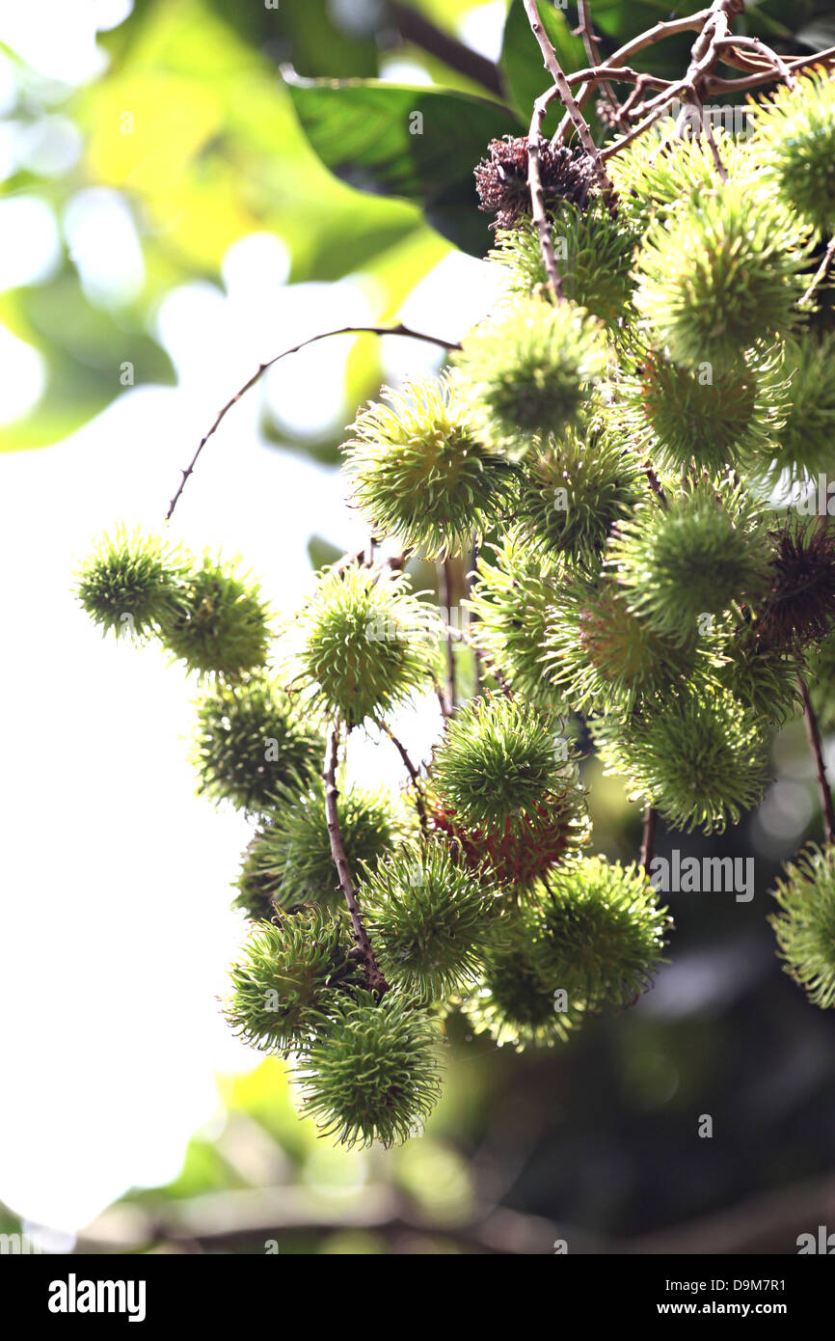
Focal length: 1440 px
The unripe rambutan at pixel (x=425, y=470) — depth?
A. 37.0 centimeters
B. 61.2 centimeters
A. 37.0 centimeters

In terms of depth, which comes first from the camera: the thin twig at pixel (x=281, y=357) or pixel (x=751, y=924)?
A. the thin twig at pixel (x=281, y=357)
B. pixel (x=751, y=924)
A. the thin twig at pixel (x=281, y=357)

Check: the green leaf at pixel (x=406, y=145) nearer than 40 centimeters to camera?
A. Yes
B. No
B. No

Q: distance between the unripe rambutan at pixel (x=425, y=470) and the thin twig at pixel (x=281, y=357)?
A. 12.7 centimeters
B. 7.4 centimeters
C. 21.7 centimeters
B. 7.4 centimeters

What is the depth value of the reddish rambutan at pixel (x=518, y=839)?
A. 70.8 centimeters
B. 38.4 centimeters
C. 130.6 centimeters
B. 38.4 centimeters

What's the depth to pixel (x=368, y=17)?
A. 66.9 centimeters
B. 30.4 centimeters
A. 66.9 centimeters

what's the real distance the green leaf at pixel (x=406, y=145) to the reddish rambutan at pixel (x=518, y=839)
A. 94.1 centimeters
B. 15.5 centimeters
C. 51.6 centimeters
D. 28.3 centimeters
D. 28.3 centimeters

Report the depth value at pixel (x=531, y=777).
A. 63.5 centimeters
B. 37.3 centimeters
B. 37.3 centimeters

